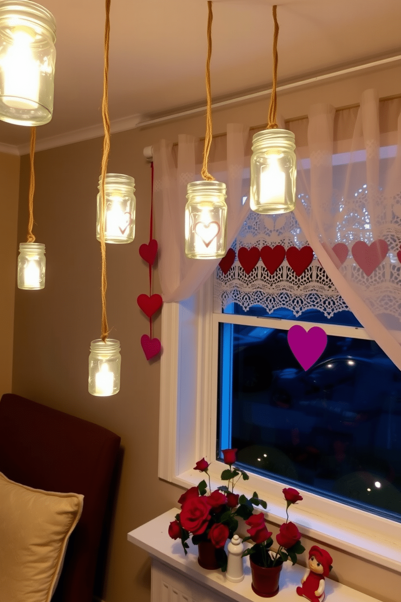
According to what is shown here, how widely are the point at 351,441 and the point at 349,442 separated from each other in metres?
0.01

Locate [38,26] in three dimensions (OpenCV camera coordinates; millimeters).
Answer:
(-251, -425, 701)

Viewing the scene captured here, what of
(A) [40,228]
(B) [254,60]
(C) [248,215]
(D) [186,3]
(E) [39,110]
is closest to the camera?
(E) [39,110]

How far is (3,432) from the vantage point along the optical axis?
257 centimetres

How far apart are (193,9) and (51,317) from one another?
1906 millimetres

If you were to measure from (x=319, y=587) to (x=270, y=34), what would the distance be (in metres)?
1.79

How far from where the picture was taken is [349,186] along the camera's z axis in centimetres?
150

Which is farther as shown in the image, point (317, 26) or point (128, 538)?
point (128, 538)

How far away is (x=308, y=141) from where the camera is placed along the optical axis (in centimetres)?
156

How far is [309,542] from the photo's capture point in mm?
1702

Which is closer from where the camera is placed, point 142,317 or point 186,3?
point 186,3

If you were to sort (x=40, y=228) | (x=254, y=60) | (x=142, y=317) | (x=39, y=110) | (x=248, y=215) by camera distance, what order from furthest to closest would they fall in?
1. (x=40, y=228)
2. (x=142, y=317)
3. (x=248, y=215)
4. (x=254, y=60)
5. (x=39, y=110)

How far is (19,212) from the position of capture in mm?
2962

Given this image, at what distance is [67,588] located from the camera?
2059 mm

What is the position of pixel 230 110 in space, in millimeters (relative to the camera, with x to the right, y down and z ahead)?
(125, -791, 1880)

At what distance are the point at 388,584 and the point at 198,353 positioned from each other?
1.15 metres

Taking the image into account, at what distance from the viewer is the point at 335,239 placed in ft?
4.97

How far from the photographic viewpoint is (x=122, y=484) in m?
2.31

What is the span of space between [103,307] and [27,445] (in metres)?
1.80

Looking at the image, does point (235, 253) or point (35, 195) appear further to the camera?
point (35, 195)

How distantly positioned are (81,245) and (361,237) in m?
1.59

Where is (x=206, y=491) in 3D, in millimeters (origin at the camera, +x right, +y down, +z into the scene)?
(27, 800, 1907)

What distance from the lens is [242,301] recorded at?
78.1 inches
